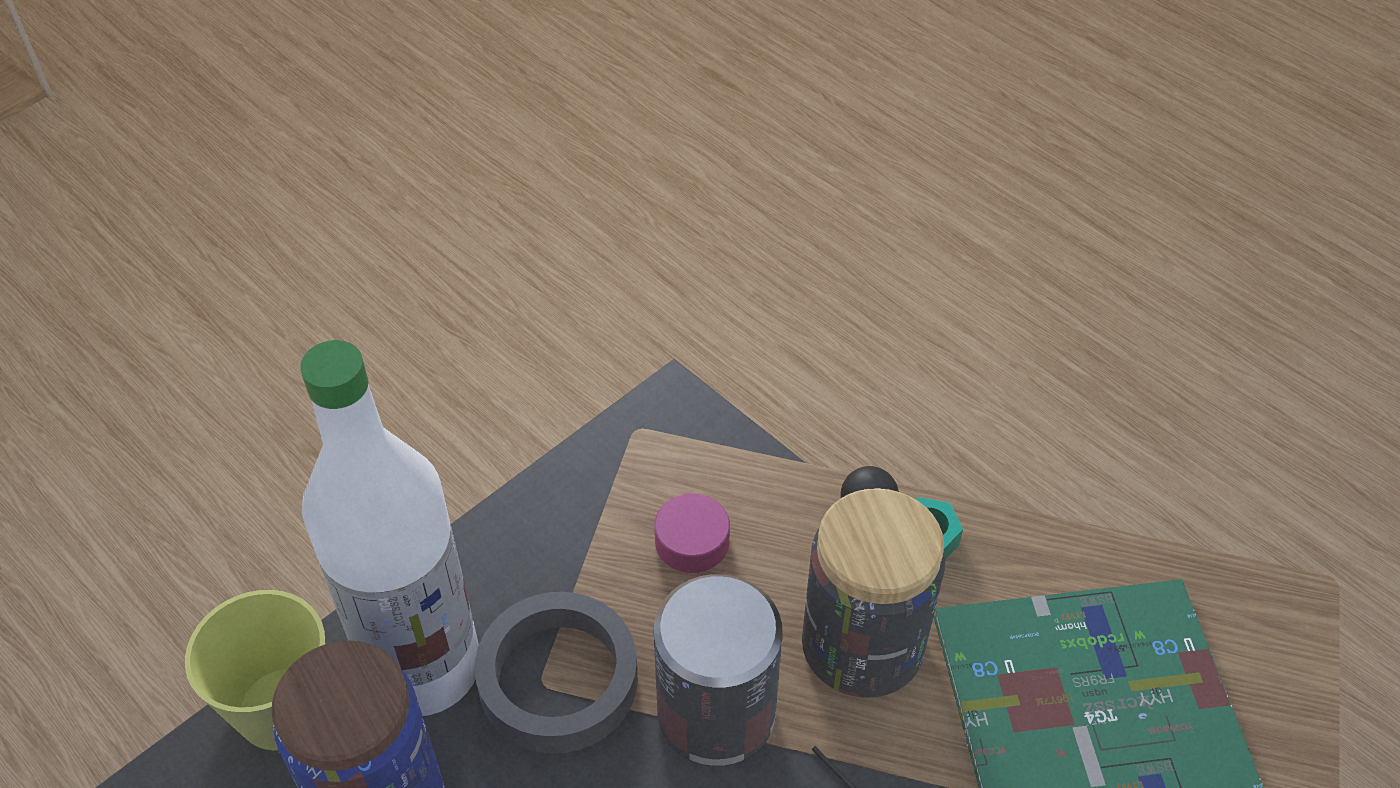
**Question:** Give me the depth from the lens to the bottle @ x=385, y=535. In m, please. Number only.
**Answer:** 0.79

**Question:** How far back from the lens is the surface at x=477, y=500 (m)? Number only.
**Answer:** 2.05

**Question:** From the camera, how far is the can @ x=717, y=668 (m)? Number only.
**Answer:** 0.83

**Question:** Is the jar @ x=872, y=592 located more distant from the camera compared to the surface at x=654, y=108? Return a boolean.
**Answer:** false

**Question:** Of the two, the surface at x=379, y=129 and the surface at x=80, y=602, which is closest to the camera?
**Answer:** surface at x=80, y=602

